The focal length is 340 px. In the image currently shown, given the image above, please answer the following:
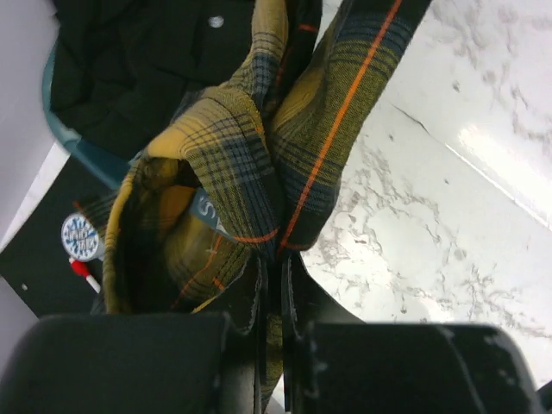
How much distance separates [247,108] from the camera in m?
0.117

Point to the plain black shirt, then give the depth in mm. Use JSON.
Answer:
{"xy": [147, 52], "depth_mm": 391}

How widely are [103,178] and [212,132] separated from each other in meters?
0.353

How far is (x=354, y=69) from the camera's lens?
108 mm

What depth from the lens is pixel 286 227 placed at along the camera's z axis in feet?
0.404

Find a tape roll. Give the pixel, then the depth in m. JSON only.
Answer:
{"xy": [79, 235], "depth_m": 0.438}

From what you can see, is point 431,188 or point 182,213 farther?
point 431,188

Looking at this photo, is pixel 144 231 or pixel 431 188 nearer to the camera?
pixel 144 231

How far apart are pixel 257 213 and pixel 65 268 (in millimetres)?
544

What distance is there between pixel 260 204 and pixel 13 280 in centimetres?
64.6

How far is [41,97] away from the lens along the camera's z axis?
1.478 feet

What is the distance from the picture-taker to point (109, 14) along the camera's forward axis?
15.00 inches

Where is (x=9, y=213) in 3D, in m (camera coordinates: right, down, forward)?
(-0.445, 0.008, 0.549)

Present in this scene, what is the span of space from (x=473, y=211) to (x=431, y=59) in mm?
176

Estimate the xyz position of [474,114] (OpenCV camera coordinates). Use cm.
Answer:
(21.1, -10.3, 36.5)

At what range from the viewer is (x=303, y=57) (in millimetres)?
137

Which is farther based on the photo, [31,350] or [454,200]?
[454,200]

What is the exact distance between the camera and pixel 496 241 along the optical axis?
37.6 centimetres

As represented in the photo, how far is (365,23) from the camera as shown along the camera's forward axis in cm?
10.5

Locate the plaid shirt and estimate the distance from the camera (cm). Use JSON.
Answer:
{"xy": [259, 172], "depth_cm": 11.2}
